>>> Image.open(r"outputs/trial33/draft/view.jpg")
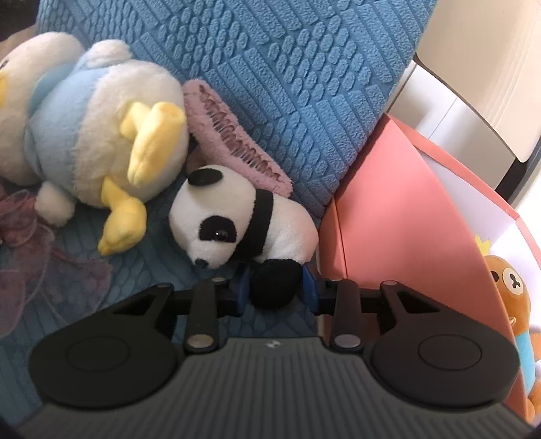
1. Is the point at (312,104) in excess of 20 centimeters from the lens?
No
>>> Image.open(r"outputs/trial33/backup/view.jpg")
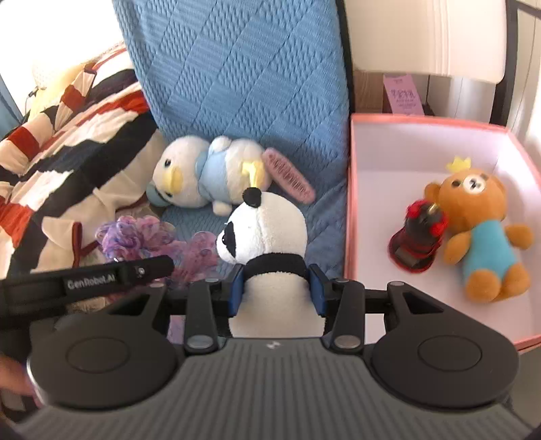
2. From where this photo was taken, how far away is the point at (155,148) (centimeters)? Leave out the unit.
45.3
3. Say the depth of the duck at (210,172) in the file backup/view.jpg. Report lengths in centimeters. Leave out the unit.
38.8
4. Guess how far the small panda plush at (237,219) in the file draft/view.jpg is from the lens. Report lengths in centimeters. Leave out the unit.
12.9
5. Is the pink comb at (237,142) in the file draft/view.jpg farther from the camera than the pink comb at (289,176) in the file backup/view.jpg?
No
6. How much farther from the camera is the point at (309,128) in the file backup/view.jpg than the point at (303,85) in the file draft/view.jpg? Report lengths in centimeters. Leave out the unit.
22.3
